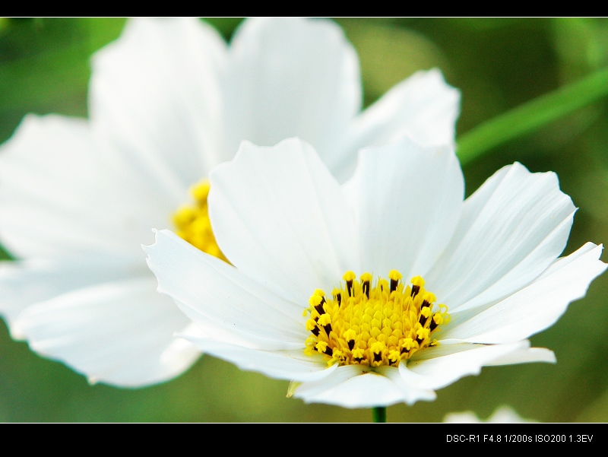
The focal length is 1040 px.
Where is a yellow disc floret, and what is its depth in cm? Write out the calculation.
Location: (373, 320)
Opposite edges: (306, 329), (446, 311)
Size in the image = sqrt((446 - 306)^2 + (329 - 311)^2) = 141 px
Real size ≈ 1.8 cm
Distance from the camera = focal length * real size / size in the image = 1040 * 1.8 / 141 = 13.3 cm
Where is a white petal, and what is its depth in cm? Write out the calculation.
Location: (111, 332)
Opposite edges: (17, 320), (197, 350)
Size in the image = sqrt((197 - 17)^2 + (350 - 320)^2) = 182 px
Real size ≈ 2.8 cm
Distance from the camera = focal length * real size / size in the image = 1040 * 2.8 / 182 = 16.0 cm
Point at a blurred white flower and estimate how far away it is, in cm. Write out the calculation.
Location: (494, 418)
Opposite edges: (444, 417), (536, 420)
Size in the image = sqrt((536 - 444)^2 + (420 - 417)^2) = 92 px
Real size ≈ 1.4 cm
Distance from the camera = focal length * real size / size in the image = 1040 * 1.4 / 92 = 15.8 cm
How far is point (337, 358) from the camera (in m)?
0.13
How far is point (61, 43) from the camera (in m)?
0.21
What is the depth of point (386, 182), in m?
0.14
